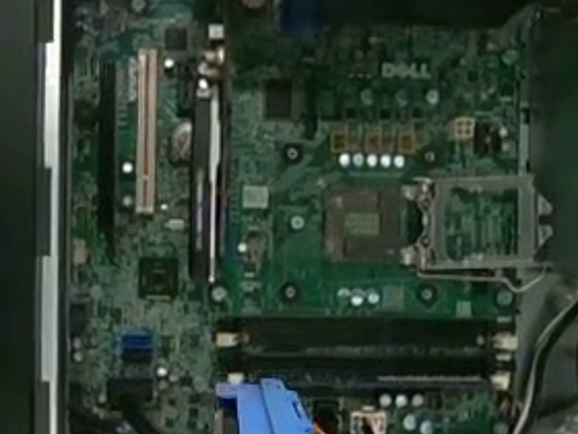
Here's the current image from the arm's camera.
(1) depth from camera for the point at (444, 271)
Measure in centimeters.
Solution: 45.6 cm
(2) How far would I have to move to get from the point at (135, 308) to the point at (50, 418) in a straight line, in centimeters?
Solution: 15.6 cm
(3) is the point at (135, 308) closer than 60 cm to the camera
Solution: Yep
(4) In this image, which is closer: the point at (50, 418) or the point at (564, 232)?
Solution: The point at (50, 418)
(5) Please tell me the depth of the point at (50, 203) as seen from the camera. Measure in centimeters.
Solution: 28.9 cm
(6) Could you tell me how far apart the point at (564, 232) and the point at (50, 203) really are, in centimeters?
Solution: 25.9 cm
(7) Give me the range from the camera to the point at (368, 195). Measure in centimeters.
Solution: 45.3 cm
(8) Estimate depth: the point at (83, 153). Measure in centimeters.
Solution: 44.1 cm
